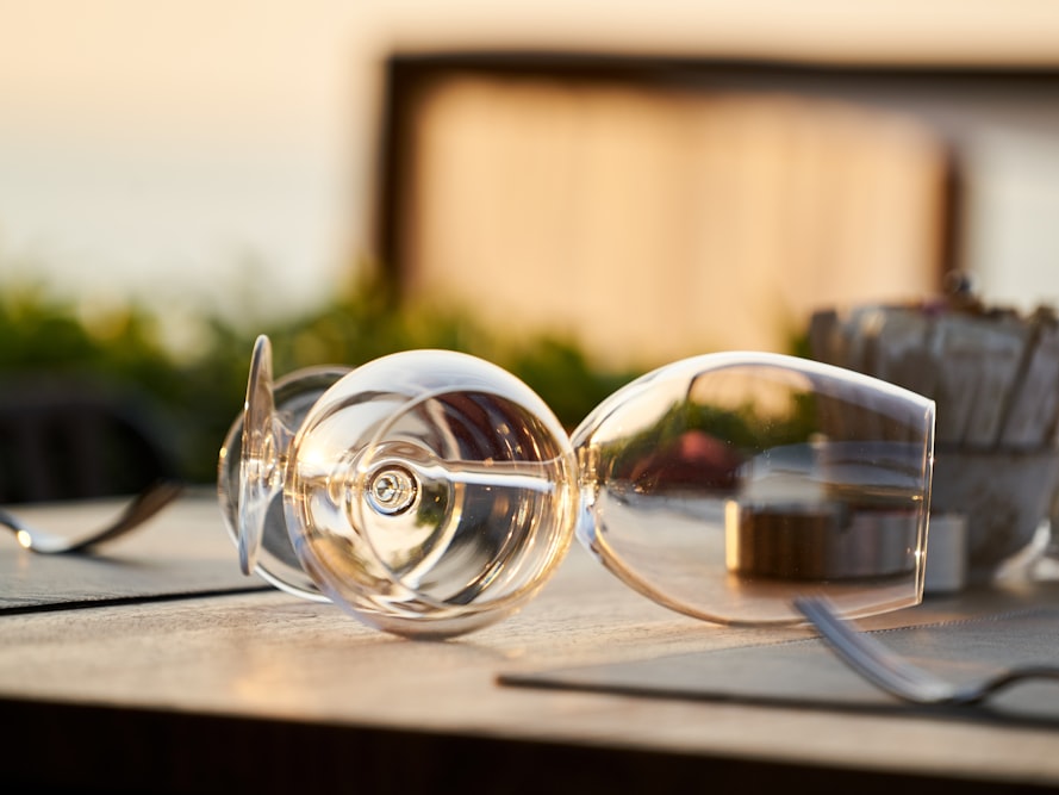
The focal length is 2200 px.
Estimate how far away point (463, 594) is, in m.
0.655
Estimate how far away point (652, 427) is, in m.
0.691
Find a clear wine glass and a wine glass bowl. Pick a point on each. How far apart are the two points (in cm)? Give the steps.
Clear wine glass: at (624, 480), depth ~ 68.0 cm
Wine glass bowl: at (758, 489), depth ~ 71.5 cm
Offset across the image ~ 4.4 cm
Depth offset = 71.5 - 68.0 = 3.5 cm
Total distance = sqrt(offset across the image**2 + depth offset**2) = sqrt(4.4**2 + 3.5**2) = 5.6 cm
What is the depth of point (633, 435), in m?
0.687
